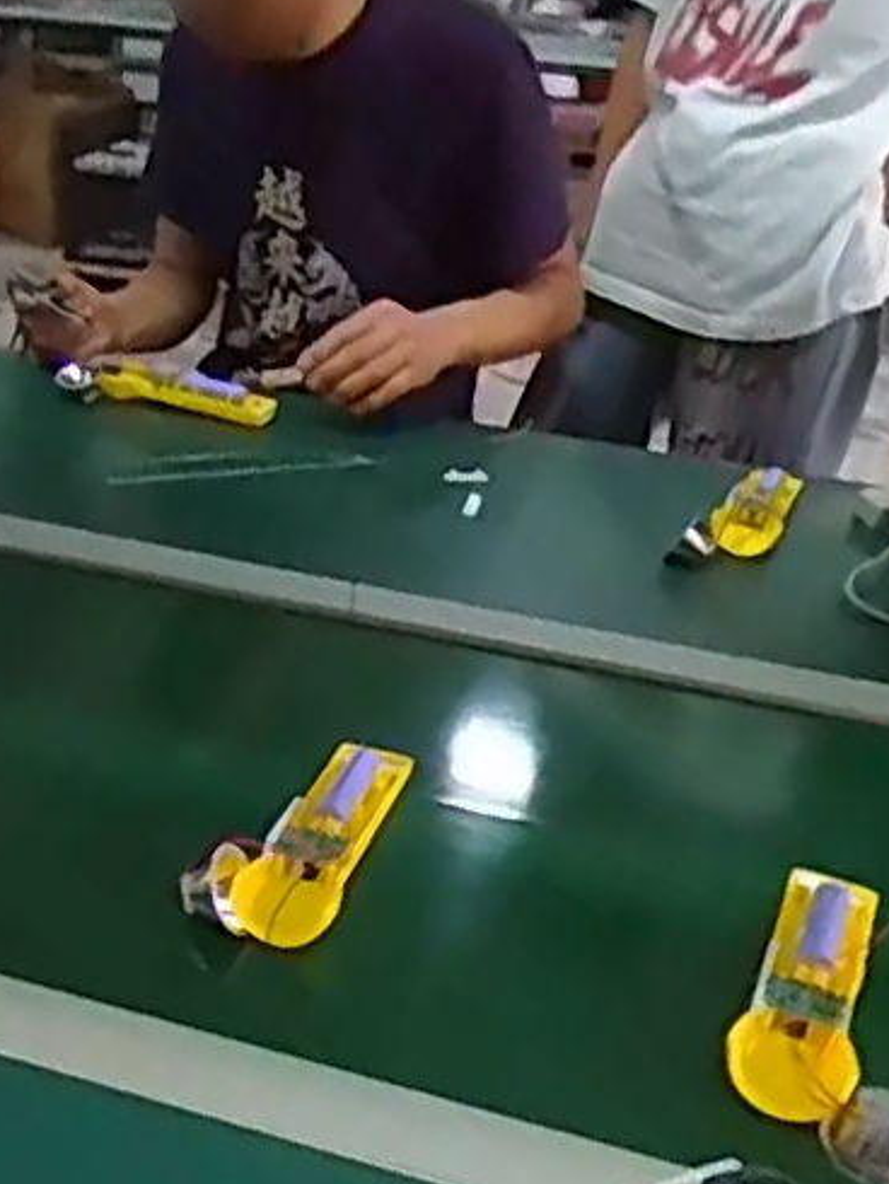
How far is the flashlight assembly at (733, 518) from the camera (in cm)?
109.8
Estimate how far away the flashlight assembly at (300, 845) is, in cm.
72.6
